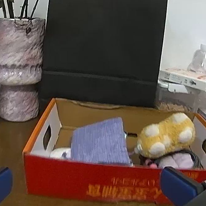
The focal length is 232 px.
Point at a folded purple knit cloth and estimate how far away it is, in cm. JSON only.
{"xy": [99, 144], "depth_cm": 37.4}
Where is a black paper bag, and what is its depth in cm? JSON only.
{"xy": [103, 44], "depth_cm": 47.2}
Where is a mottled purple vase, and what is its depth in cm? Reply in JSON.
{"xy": [18, 69], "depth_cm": 47.7}
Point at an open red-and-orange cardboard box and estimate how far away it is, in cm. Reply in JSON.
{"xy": [119, 183], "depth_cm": 29.5}
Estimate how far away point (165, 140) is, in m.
0.35
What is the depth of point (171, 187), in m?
0.12
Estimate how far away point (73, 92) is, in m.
0.51
